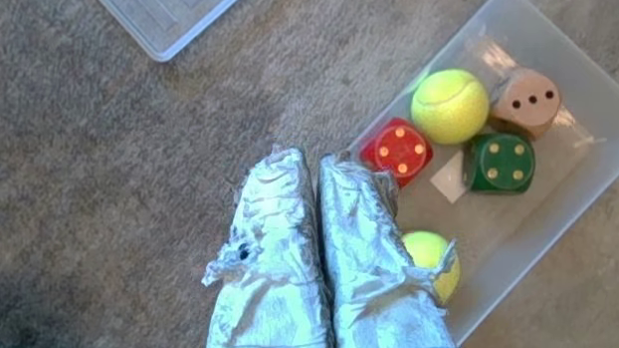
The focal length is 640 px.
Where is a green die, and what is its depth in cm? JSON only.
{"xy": [500, 163], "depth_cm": 54.4}
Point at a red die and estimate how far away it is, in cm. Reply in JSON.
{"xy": [398, 151], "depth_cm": 54.5}
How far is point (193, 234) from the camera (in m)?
0.602
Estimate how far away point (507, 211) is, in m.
0.593
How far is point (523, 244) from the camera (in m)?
0.559
